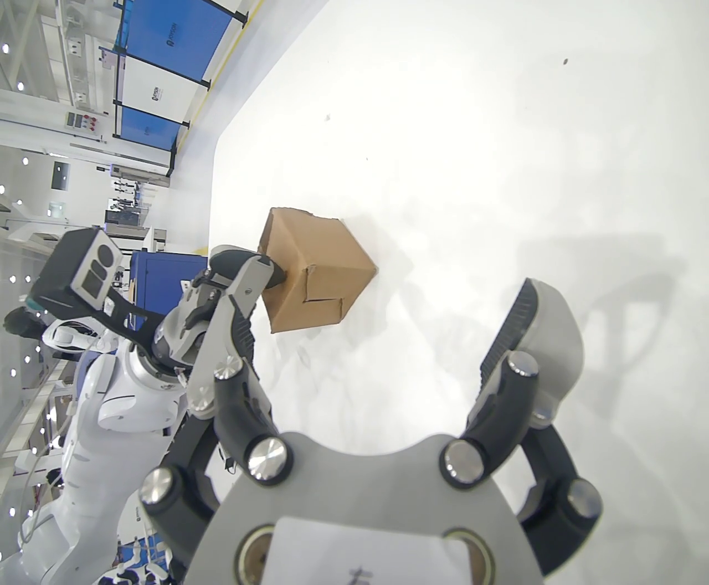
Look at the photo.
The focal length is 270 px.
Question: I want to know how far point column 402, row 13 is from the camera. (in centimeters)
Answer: 25.2 centimeters.

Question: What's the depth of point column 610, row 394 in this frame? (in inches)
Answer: 5.3 inches.

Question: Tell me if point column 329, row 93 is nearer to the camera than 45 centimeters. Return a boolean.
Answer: True

